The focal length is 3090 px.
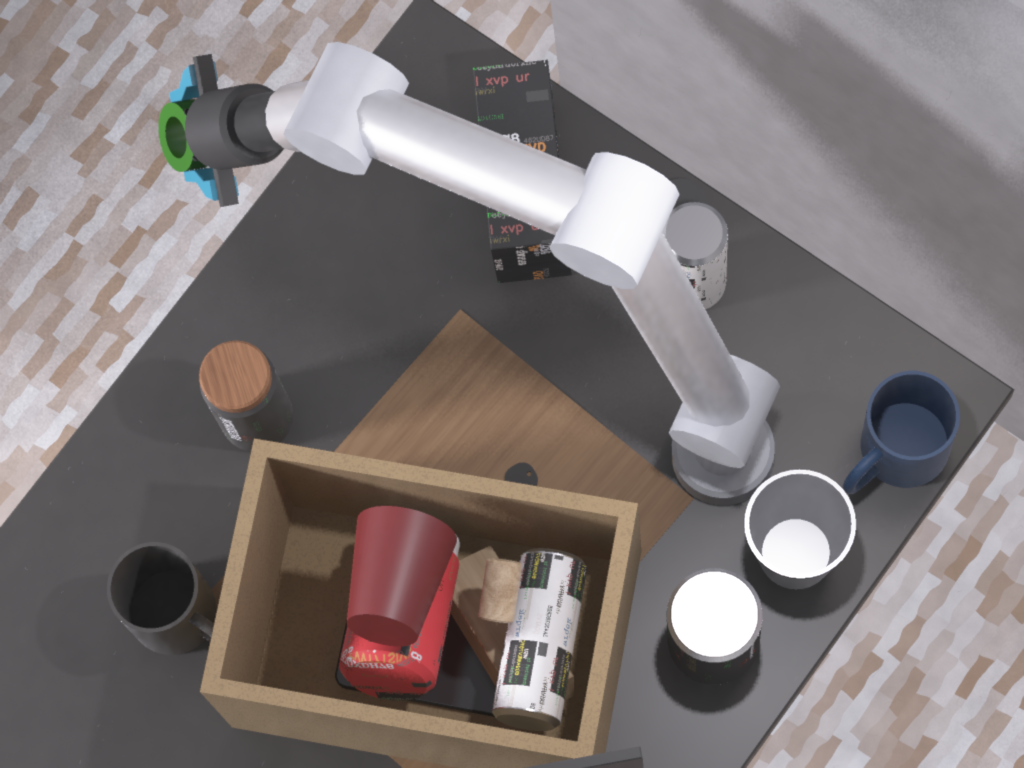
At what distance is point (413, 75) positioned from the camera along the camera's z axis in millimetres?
2633

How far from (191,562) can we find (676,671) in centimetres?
39.9

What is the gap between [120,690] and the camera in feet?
8.221

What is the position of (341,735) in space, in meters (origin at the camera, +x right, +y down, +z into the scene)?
(-0.133, 0.275, 2.416)

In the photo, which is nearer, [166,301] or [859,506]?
[859,506]

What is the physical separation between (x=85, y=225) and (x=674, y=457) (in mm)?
1135

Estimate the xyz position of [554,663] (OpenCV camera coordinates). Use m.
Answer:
(0.033, 0.214, 2.363)

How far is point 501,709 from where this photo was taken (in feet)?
7.730

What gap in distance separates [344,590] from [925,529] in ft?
3.157

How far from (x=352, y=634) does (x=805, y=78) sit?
2.371 feet

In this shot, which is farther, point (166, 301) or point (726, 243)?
point (166, 301)

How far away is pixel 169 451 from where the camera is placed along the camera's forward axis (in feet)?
8.389

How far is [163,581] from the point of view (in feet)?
8.276

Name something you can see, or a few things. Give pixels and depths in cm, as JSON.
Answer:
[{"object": "cup", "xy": [396, 573], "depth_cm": 231.7}, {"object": "cylinder", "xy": [500, 590], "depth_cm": 236.4}]

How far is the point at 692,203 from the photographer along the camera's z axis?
2.450 m

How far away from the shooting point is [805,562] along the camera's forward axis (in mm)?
2498

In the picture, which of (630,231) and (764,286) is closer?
(630,231)

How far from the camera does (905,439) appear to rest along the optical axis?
8.268 ft
